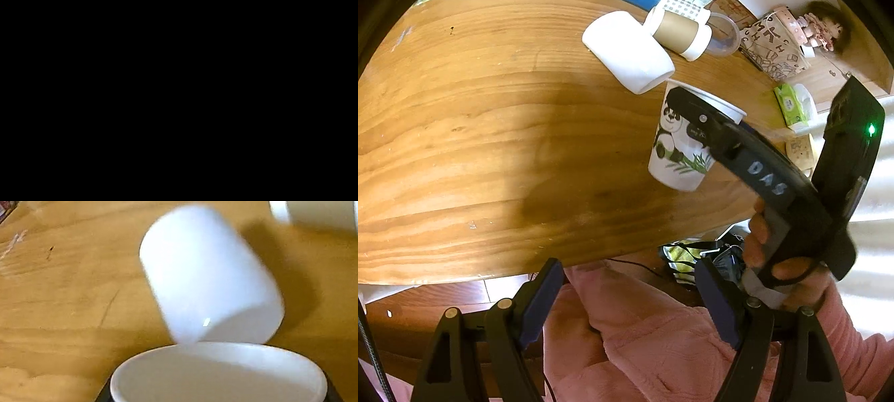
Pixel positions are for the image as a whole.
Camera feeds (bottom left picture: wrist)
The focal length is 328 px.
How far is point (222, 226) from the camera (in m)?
0.200
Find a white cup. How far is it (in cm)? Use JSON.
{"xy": [210, 274], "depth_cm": 17.2}
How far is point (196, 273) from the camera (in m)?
0.175
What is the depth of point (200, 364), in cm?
11.6
